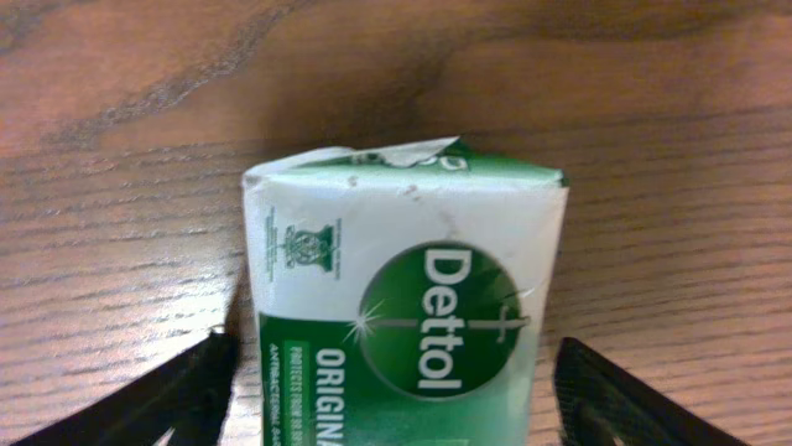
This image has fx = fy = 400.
What's the left/right, up/down, in/out move that gets the jaws onto the soap bar at column 415, row 297?
(1) right 0.4 cm; down 3.2 cm; back 1.7 cm
(2) right 0.4 cm; up 3.2 cm; back 1.7 cm
Answer:
2
